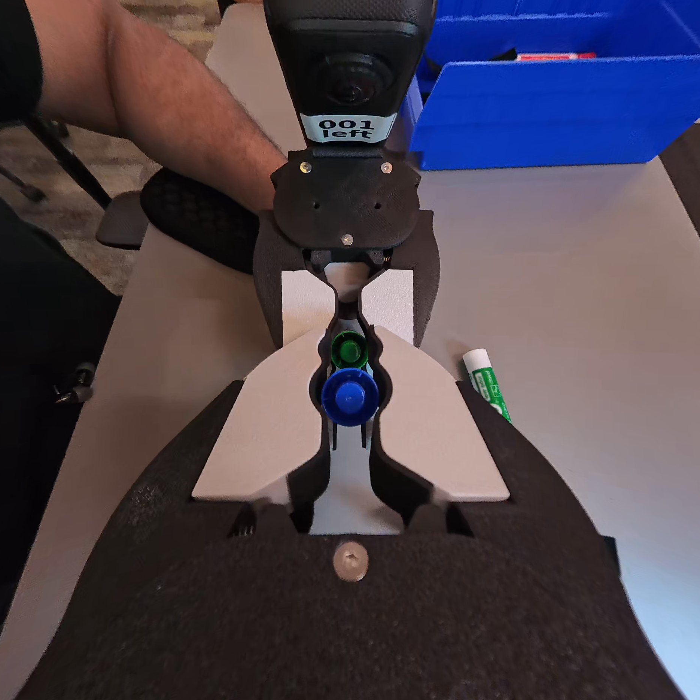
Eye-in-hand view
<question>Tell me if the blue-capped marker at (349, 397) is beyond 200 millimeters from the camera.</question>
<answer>nope</answer>
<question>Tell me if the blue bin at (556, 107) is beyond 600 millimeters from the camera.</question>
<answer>nope</answer>
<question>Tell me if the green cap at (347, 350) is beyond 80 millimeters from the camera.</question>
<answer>yep</answer>
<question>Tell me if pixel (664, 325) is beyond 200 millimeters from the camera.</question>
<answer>yep</answer>
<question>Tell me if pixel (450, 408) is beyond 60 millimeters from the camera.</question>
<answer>yep</answer>
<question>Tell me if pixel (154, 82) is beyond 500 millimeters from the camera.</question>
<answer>nope</answer>
